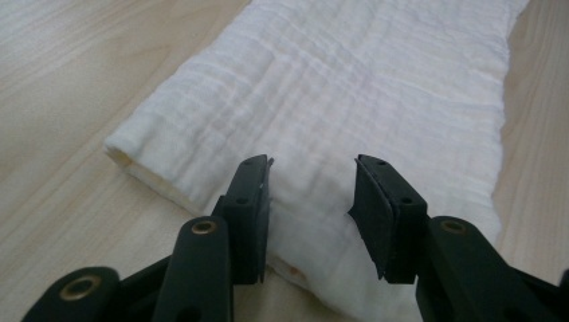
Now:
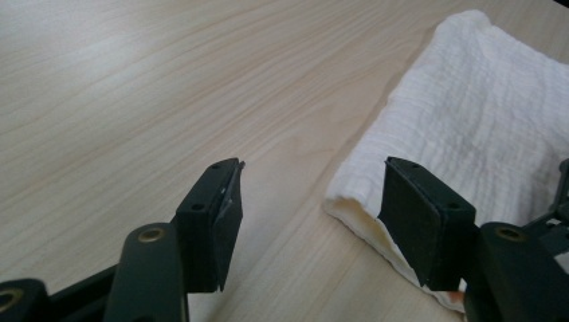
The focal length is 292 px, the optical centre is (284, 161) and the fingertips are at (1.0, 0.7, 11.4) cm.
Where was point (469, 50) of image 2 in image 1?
out of view
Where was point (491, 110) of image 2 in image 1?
[387, 14]
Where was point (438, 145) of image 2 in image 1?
[294, 58]
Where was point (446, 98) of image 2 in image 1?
[317, 0]
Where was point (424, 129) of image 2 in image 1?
[272, 38]
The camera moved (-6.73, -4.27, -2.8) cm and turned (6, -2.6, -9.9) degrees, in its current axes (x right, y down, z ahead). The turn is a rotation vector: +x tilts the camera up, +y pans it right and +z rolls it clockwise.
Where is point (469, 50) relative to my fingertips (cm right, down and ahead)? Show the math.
In image 1: out of view, so can't triangulate
Depth by eye ≈ 26.1 cm
Right of the camera = (x - centre x) · depth / focal length = (469 - 284) · 26.1 / 292 = 16.5 cm
Down from the camera = (y - centre y) · depth / focal length = (50 - 161) · 26.1 / 292 = -9.9 cm
Offset = (right, down, depth) - fingertips = (16.5, -9.9, 26.1) - (1.0, 0.7, 11.4) = (15.5, -10.6, 14.7) cm
Between the fingers? no
